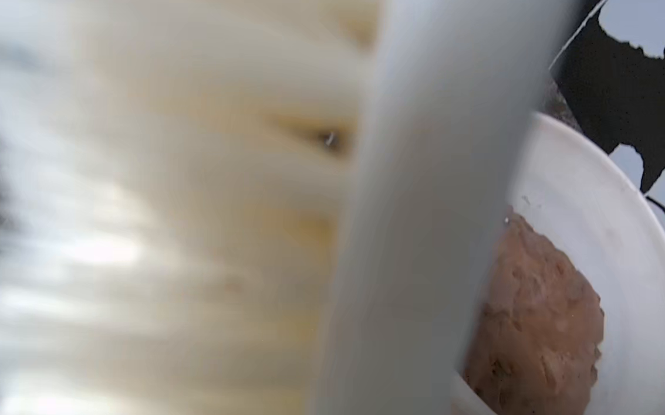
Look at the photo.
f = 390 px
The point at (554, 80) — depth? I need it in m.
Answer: approximately 0.625 meters
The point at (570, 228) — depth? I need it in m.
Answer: approximately 0.289 meters
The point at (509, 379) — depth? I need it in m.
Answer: approximately 0.239 meters
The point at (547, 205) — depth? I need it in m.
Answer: approximately 0.291 meters
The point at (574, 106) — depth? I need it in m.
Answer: approximately 0.600 meters
